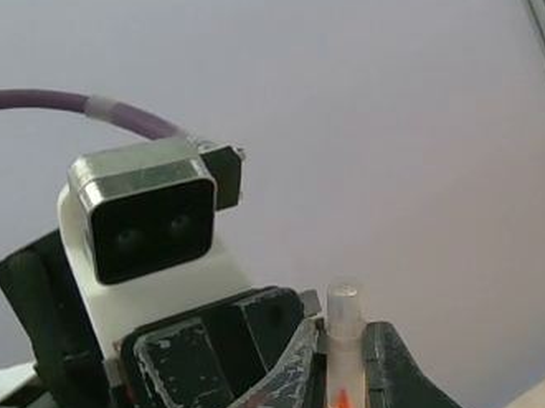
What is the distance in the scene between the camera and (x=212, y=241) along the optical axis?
239 mm

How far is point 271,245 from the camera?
31.59 inches

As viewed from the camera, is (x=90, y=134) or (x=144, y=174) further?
(x=90, y=134)

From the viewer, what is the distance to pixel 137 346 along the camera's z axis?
0.21m

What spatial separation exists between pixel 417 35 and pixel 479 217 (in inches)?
9.97

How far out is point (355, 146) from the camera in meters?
0.82

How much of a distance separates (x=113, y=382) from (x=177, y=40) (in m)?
0.62

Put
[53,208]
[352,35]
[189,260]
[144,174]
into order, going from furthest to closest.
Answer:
[352,35], [53,208], [189,260], [144,174]

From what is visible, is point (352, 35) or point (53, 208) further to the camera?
point (352, 35)

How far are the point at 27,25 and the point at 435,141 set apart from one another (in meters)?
0.49

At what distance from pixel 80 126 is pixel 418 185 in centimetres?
41.3

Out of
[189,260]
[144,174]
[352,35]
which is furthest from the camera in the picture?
[352,35]

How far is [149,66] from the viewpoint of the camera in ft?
2.56

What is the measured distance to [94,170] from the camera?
212mm

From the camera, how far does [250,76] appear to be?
0.80m

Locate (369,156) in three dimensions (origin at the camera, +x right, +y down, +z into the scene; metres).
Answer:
(0.124, -0.061, 0.825)

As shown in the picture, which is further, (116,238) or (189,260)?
(189,260)

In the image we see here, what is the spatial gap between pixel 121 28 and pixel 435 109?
1.289 feet

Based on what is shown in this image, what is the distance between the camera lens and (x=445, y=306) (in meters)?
0.84

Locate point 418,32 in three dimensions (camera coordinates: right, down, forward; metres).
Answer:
(0.190, -0.223, 0.837)

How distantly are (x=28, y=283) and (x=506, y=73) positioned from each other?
29.01 inches

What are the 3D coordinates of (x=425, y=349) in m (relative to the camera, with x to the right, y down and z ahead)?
(0.203, 0.194, 0.836)

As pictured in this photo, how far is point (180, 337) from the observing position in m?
0.21
